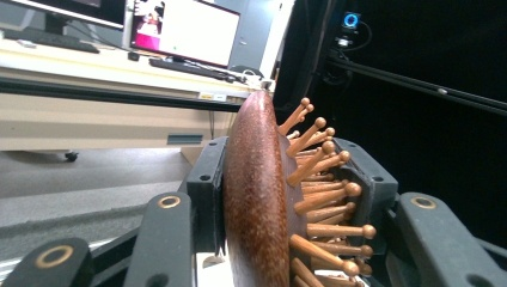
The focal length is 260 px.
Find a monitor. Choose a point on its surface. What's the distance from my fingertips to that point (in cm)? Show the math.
Where the fingertips would meet: at (276, 160), depth ~ 11.4 cm
Monitor: at (182, 29), depth ~ 150.7 cm
Forward = object depth - fingertip depth = 150.7 - 11.4 = 139.3 cm
Right of the fingertips ~ -42.7 cm
Down from the fingertips ~ -67.5 cm
Distance = sqrt(forward**2 + right**2 + down**2) = sqrt(139.3**2 + (-42.7)**2 + (-67.5)**2) = 160.6 cm
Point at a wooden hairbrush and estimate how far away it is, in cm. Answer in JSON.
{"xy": [276, 239], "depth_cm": 6.7}
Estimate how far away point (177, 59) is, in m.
1.57
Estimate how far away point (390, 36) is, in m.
1.16
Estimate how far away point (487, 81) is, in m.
0.88
